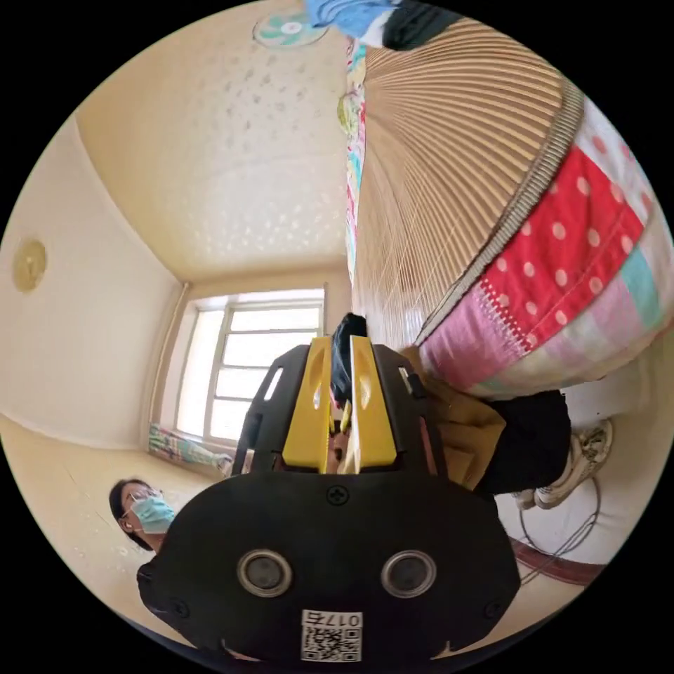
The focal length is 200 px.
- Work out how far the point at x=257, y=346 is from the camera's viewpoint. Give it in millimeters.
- 2301 millimeters
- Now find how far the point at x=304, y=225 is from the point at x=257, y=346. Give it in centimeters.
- 148.3 centimeters
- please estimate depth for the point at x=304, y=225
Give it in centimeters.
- 175.2 centimeters
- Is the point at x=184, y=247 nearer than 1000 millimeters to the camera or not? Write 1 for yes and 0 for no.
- 0
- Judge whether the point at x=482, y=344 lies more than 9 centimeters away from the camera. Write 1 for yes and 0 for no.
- 1
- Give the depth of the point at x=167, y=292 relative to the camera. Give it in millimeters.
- 2201 millimeters
